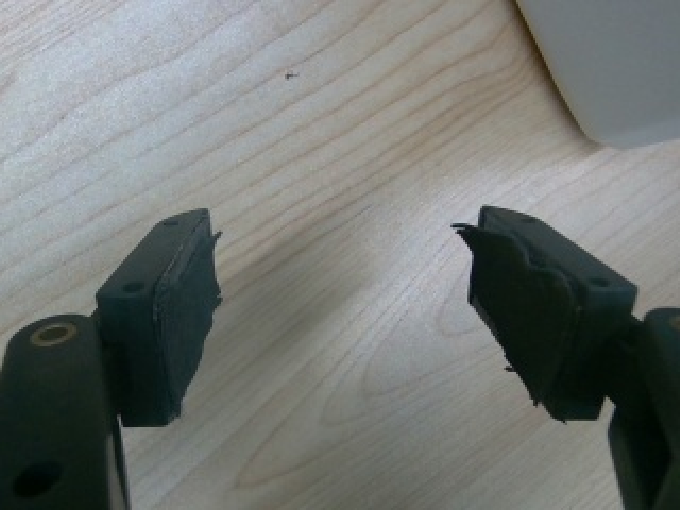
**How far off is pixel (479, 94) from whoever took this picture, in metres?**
About 0.15 metres.

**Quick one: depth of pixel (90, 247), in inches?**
The camera is 5 inches from pixel (90, 247).

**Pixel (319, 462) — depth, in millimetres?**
The depth is 142 millimetres.

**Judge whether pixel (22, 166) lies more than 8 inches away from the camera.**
no

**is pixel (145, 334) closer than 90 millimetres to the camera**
yes

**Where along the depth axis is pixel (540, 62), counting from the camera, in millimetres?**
It's about 154 millimetres away.

